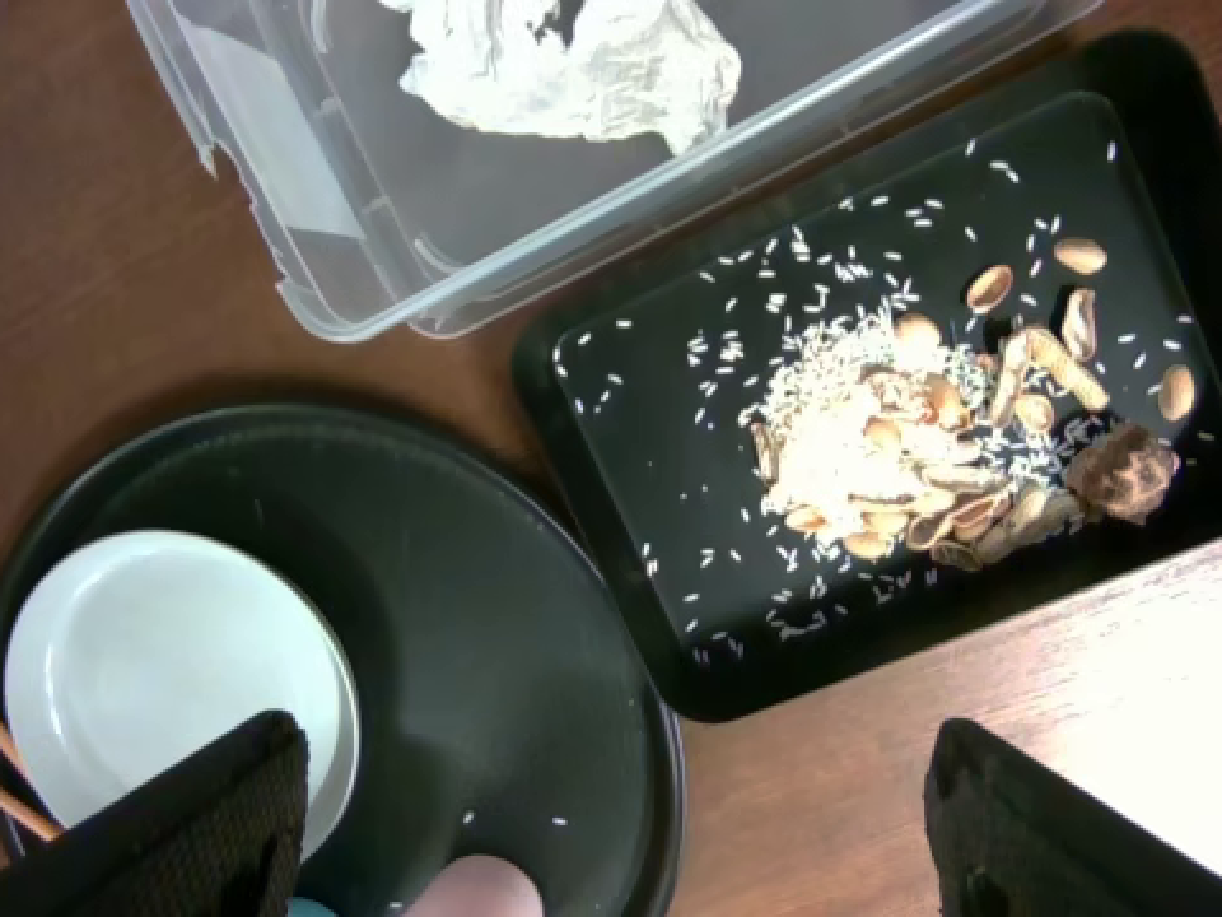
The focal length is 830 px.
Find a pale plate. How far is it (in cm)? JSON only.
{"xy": [169, 640], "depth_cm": 41.4}
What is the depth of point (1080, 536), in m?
0.343
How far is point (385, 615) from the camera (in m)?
0.396
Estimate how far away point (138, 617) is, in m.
0.413
